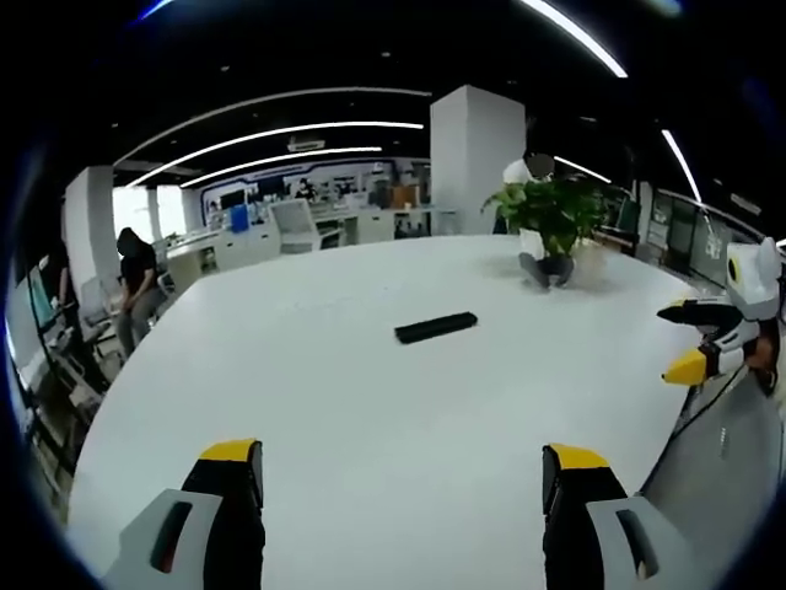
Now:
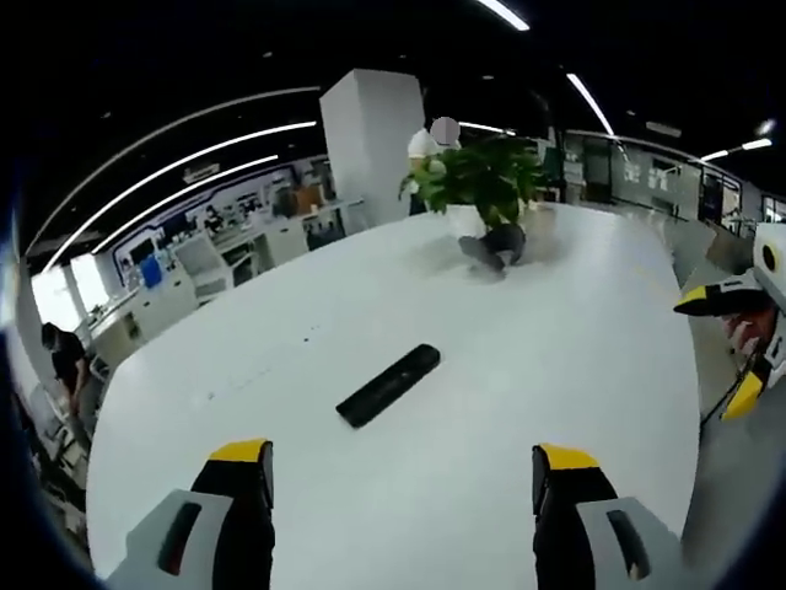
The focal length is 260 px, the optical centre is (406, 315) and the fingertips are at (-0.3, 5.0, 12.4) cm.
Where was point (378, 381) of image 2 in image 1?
[428, 323]
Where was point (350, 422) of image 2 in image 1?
[400, 339]
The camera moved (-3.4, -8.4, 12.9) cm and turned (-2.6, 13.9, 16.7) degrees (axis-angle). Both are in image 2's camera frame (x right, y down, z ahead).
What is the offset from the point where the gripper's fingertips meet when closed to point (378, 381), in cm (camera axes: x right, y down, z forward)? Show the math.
Same point in image 1: (428, 323)
Lens distortion: small
Without the rotation = (428, 323) rotated by (2.6, -13.9, -16.7) degrees = (365, 314)
Shift in y = 314 − 381 = -67 px
Pixels from centre = 314 − 315 = -1 px
Depth = (focal length × move down − pixels from centre × move ahead) / shift = (260 × (-8.4) − (-1) × 12.9) / (-67) = (-2184 − (-12.9)) / (-67) = -2171.1 / (-67) = 32.4 cm
Right of the camera ≈ -3.5 cm
Down from the camera ≈ 8.5 cm
Offset = (right, down, depth) − fingertips = (-3.5, 8.5, 32.4) − (-0.3, 5.0, 12.4) = (-3.2, 3.5, 20.0) cm
Between the fingers? no
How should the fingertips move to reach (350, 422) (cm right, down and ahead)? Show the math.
Same point in image 1: (400, 339)
Lens distortion: too large to triangulate
Depth ≈ 26.8 cm
Right of the camera ≈ -6.2 cm
Down from the camera ≈ 11.9 cm
Offset = (right, down, depth) − fingertips = (-6.2, 11.9, 26.8) − (-0.3, 5.0, 12.4) = (-5.9, 6.9, 14.4) cm
Between the fingers? no
